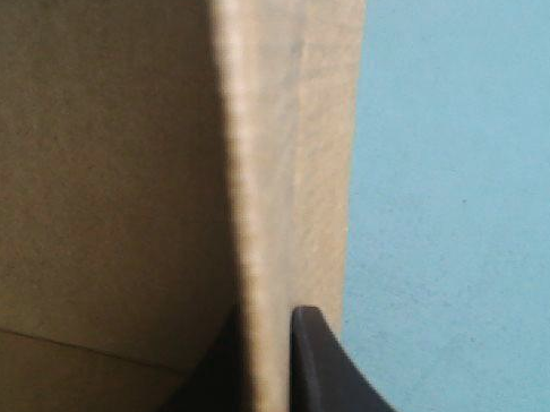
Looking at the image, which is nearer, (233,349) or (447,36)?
(233,349)

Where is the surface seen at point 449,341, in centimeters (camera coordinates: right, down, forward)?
(11.2, 8.7, 36.4)

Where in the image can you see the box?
(53, 121)

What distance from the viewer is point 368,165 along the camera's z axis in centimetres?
37.9

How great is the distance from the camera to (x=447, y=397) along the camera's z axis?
1.166 ft

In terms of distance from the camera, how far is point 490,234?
15.03 inches

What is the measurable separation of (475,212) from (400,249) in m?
0.06

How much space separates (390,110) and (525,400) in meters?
0.21

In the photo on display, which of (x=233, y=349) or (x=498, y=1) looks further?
(x=498, y=1)

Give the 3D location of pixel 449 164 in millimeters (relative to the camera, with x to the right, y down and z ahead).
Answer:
(120, -28, 385)

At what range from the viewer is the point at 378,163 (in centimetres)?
37.9

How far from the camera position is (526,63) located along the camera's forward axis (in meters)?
0.41

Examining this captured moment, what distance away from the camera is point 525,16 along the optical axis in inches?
16.62

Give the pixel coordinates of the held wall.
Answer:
(320,166)

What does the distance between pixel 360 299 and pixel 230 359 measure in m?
0.28

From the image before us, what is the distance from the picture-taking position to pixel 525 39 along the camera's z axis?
1.368 ft

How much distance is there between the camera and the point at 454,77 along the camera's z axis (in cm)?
40.1

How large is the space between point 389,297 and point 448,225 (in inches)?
2.52
